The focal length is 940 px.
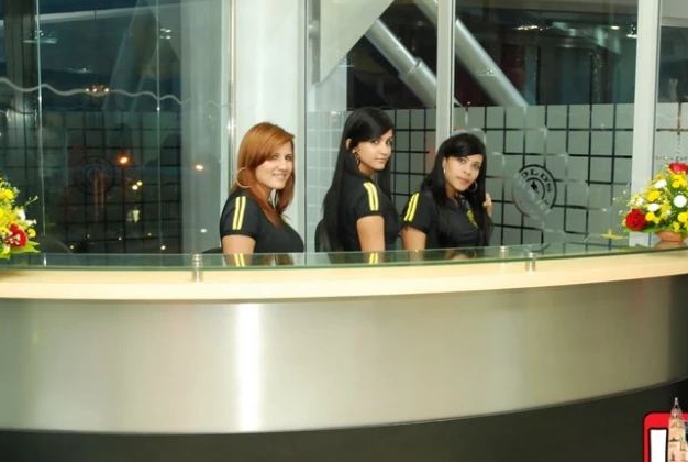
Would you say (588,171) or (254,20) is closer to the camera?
(588,171)

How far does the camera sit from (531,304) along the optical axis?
307cm

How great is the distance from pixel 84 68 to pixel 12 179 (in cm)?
97

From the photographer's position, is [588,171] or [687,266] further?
[588,171]

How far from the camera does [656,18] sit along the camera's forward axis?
5.11 meters

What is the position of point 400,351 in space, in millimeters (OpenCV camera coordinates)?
(176, 374, 2926)

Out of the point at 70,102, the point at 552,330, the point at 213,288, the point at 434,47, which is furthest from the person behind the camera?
the point at 434,47

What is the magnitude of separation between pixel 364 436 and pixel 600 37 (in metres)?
3.41

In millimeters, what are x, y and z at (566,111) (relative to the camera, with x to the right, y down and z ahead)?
(1359, -728, 5741)

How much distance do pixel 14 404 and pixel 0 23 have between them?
247cm

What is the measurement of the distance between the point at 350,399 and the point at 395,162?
13.9 ft

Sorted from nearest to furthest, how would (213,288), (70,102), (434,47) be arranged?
(213,288), (70,102), (434,47)

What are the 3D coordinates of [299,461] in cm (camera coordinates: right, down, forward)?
(-14, 71, 289)

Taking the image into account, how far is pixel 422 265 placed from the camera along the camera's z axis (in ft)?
9.41

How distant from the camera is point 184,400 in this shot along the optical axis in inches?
111

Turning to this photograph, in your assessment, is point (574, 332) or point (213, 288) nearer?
point (213, 288)

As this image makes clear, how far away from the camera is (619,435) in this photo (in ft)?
11.0

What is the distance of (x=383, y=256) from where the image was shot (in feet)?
9.42

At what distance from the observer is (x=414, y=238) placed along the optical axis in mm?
3886

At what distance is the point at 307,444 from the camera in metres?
2.88

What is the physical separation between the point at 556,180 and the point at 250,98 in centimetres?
280

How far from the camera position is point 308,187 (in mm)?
7838

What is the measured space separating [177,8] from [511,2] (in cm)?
226
